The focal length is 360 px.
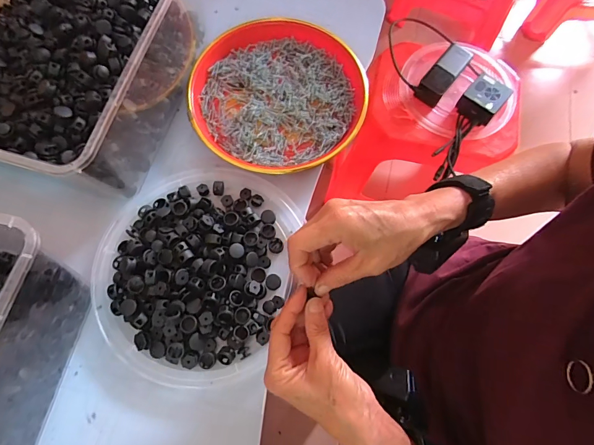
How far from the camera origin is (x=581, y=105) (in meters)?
1.333

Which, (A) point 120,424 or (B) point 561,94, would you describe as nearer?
(A) point 120,424

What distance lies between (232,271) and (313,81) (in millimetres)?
269

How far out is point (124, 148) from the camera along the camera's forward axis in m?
0.393

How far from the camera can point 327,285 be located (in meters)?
0.302

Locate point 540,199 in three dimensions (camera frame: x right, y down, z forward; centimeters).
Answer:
(24.4, -2.3, 35.9)

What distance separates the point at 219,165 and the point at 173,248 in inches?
4.60

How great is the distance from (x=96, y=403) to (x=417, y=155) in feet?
2.261

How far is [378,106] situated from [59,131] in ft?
1.856

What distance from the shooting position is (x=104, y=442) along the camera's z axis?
343 millimetres

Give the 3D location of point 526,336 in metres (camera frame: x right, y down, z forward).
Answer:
(0.171, 0.085, 0.267)

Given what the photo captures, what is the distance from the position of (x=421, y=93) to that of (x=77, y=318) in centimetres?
69.9

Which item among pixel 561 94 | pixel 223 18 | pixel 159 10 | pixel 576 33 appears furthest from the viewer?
pixel 576 33

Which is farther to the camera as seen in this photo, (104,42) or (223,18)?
(223,18)

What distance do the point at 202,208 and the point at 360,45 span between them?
32.4 centimetres

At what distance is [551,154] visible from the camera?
1.131 feet

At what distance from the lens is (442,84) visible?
0.720 metres

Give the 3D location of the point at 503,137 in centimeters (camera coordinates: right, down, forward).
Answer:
(42.2, -17.4, 72.9)

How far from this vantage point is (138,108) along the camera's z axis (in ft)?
1.360

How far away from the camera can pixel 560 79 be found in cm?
135.3

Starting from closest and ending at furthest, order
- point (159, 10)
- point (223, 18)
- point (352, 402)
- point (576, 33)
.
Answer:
point (352, 402) < point (159, 10) < point (223, 18) < point (576, 33)

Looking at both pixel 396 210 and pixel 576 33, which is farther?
pixel 576 33

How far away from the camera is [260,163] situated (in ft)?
1.397
